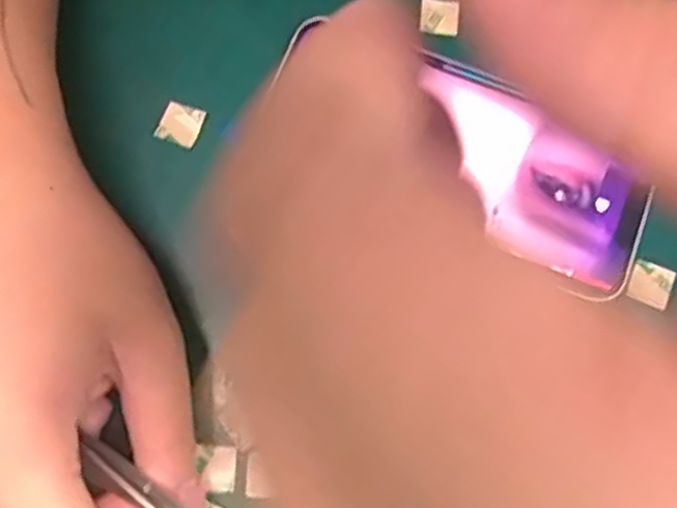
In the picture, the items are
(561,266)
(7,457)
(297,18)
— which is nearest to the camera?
(7,457)

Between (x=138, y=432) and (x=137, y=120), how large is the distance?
0.398 feet

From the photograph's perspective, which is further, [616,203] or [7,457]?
[616,203]

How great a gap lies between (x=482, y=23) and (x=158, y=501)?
0.695 feet

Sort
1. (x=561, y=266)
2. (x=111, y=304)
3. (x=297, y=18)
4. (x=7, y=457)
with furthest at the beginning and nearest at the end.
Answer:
(x=297, y=18) → (x=561, y=266) → (x=111, y=304) → (x=7, y=457)

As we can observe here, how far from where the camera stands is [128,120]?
29.3 cm

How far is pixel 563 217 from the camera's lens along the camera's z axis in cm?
27.4

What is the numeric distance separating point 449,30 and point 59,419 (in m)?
0.204

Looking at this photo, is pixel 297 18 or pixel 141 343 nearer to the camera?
pixel 141 343

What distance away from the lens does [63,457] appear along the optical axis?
0.203 meters

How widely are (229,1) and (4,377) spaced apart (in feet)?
0.607

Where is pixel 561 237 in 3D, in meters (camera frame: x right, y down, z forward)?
(0.080, -0.006, 0.271)

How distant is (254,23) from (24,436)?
18.8 centimetres

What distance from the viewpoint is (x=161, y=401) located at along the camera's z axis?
235 millimetres

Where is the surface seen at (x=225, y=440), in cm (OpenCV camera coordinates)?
(-3.8, 6.4, 26.4)

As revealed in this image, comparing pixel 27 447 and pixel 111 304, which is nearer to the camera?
pixel 27 447

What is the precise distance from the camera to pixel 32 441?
0.649 feet

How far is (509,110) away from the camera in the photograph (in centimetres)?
28.5

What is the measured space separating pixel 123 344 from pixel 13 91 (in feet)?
0.269

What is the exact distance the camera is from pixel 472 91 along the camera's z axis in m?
0.288

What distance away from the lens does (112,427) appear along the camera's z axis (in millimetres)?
240

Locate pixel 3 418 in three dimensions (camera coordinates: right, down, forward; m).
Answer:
(-0.084, 0.041, 0.196)

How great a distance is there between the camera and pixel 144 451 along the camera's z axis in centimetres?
23.4
